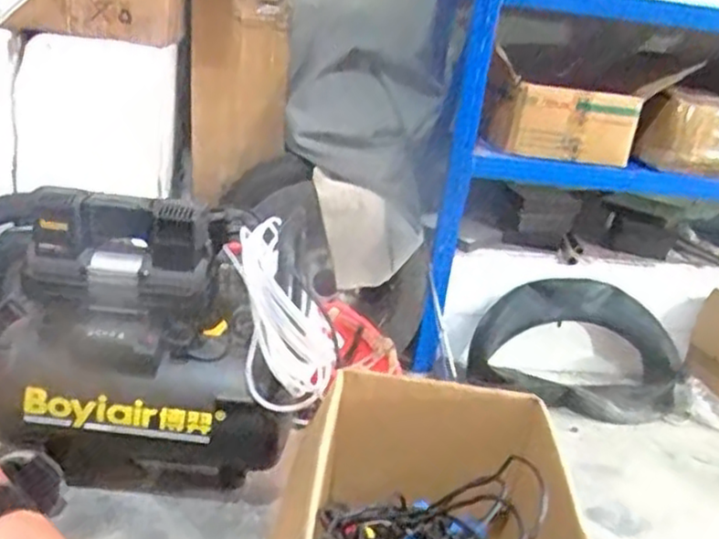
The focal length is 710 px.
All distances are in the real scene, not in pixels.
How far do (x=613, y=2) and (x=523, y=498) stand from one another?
1.039m

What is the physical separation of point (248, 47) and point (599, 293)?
95.7 centimetres

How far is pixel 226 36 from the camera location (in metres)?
1.514

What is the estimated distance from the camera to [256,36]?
4.972 feet

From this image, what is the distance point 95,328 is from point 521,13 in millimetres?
1310

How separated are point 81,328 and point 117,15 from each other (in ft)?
2.068

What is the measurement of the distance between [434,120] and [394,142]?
12.4 centimetres

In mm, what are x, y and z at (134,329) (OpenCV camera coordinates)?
(-345, 92, 1083)

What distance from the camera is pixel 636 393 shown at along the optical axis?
1.541m

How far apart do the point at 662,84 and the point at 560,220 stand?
37.9 cm

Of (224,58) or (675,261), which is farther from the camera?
(675,261)

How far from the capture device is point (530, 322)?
166.6 centimetres

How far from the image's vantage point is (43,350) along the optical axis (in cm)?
111.6

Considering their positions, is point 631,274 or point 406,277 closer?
point 406,277

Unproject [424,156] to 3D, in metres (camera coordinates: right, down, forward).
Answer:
(0.156, -0.272, 1.699)

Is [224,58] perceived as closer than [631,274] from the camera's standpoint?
Yes

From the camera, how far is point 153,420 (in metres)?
1.092

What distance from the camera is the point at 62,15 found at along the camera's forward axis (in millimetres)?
1333

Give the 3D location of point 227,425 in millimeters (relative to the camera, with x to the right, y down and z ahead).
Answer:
(-200, 237, 1073)

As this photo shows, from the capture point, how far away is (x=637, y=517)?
127.2 cm

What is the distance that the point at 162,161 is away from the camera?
62.81 inches
